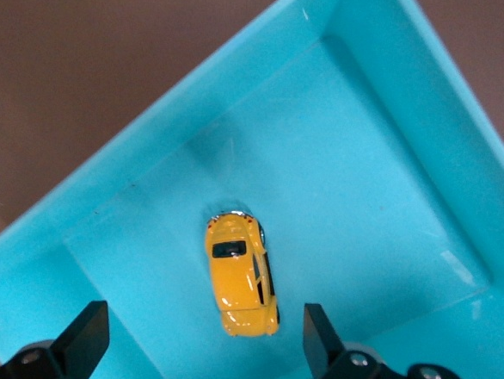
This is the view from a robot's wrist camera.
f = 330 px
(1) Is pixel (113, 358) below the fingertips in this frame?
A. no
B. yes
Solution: B
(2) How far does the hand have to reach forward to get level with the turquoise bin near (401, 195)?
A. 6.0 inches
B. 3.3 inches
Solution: B
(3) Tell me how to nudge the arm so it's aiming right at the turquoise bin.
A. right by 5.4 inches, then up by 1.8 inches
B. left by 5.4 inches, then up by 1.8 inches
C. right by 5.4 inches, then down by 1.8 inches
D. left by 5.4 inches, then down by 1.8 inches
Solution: A
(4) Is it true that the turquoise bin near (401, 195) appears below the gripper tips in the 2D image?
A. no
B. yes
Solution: A
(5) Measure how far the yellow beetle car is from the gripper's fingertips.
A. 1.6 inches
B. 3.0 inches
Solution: B
